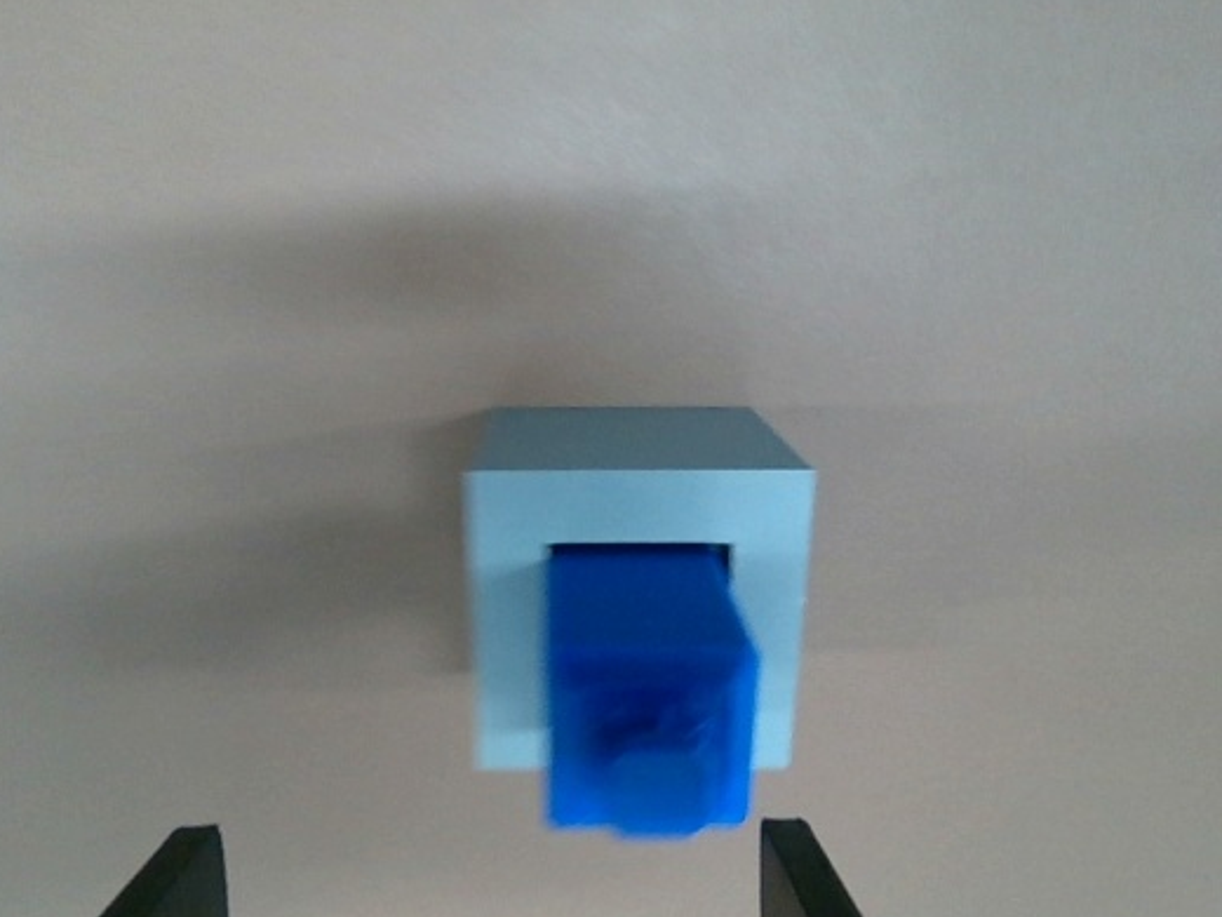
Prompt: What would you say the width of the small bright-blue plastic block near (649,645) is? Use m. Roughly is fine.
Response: 0.04

